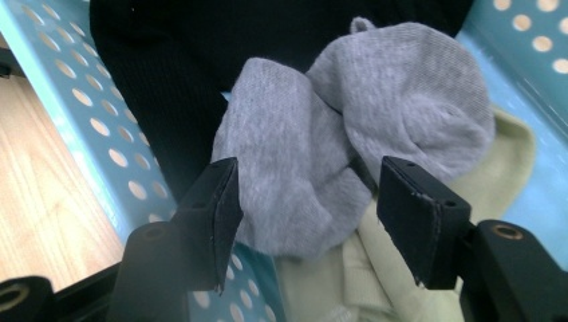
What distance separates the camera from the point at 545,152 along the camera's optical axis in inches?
6.39

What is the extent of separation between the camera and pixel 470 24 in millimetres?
173

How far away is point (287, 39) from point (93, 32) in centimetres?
10.5

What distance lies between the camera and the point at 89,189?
18.4 cm

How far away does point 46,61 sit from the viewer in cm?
11.1

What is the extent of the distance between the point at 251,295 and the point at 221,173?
0.257 feet

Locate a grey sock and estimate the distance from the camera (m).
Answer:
[322,167], 0.147 m

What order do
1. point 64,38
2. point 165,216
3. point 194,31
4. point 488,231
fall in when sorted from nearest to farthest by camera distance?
1. point 488,231
2. point 165,216
3. point 64,38
4. point 194,31

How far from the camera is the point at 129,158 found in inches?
4.66

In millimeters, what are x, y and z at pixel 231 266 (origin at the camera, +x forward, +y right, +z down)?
(139, -25, 50)

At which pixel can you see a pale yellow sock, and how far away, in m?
[374, 267], 0.145 m

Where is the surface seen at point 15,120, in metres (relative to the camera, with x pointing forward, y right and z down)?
(0.195, -0.180, -0.027)

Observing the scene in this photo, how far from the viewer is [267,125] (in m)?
0.127

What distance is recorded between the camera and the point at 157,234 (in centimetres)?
6.5

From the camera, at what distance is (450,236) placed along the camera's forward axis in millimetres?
69

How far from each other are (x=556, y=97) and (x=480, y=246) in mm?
154

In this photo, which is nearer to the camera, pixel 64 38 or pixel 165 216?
pixel 165 216

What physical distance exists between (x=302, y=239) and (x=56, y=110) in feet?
0.351

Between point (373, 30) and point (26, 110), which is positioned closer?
point (373, 30)
